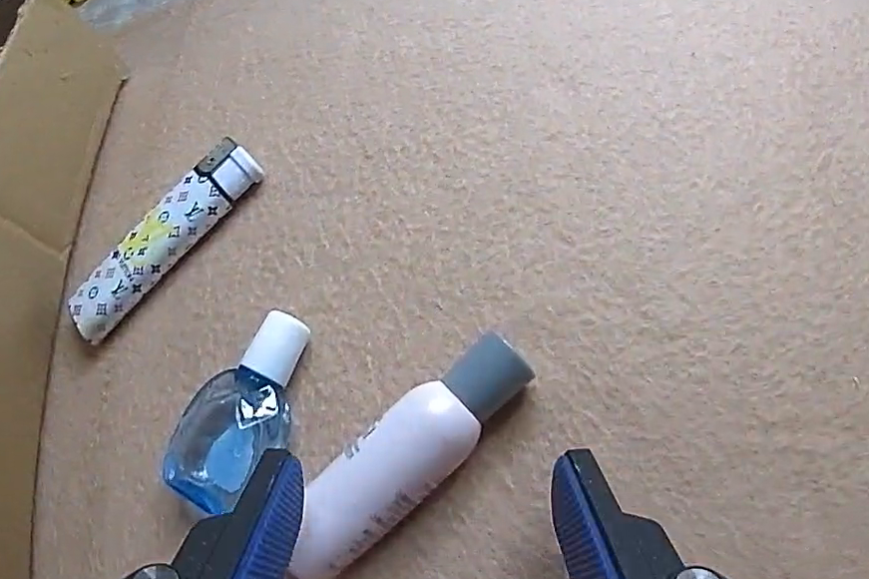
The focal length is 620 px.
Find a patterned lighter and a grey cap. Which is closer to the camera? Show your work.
Patterned lighter: at (192, 209), depth ≈ 18.4 cm
Grey cap: at (485, 379), depth ≈ 13.5 cm
Depths: 13.5 < 18.4
Closer: grey cap
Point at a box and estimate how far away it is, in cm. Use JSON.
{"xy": [14, 96], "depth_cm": 17.2}
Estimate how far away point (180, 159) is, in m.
0.208
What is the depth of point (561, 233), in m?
0.158
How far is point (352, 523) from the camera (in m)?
0.129
